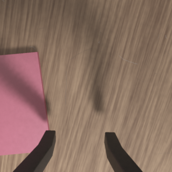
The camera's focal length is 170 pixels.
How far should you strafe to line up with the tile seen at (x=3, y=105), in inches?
left by 2.5 in

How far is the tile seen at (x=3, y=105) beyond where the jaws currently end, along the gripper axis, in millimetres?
14 mm

